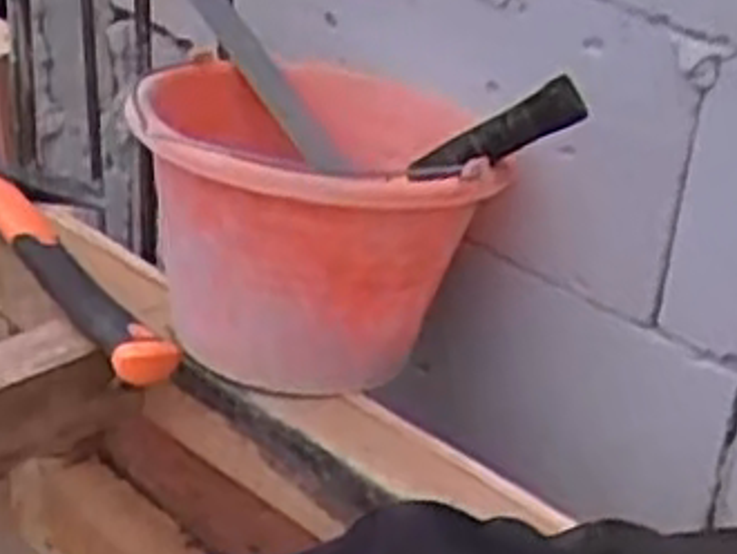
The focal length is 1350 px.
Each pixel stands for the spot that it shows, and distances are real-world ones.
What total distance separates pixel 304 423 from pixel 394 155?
231 mm

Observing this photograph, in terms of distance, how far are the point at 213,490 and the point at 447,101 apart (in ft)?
1.076

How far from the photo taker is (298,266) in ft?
2.647

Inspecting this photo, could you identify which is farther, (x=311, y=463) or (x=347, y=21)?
(x=347, y=21)

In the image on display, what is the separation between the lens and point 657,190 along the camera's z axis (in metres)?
0.891

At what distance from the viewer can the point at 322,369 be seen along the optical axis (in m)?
0.870

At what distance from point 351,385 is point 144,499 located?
1.003 feet

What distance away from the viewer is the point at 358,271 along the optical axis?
82.3 centimetres

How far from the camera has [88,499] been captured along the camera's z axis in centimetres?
109.3

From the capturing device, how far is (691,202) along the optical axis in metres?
0.867

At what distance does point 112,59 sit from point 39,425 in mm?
521

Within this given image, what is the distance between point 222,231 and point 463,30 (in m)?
0.256

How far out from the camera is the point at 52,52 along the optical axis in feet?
4.509

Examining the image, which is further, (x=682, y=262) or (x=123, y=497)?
(x=123, y=497)

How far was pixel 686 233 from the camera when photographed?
2.869 feet

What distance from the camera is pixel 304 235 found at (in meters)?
0.794

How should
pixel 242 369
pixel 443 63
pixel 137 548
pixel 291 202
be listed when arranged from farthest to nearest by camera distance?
pixel 137 548 > pixel 443 63 > pixel 242 369 > pixel 291 202

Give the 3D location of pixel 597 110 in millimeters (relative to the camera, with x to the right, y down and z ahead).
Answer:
(156, -113, 914)

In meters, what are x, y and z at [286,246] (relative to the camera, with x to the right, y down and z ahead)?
(-0.048, -0.018, 0.797)

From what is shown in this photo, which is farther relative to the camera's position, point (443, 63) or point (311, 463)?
point (443, 63)

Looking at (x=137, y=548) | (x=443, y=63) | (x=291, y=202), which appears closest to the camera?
(x=291, y=202)

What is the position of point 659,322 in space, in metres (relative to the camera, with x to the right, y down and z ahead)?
(0.196, 0.031, 0.903)

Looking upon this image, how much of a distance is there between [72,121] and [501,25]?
58.0cm
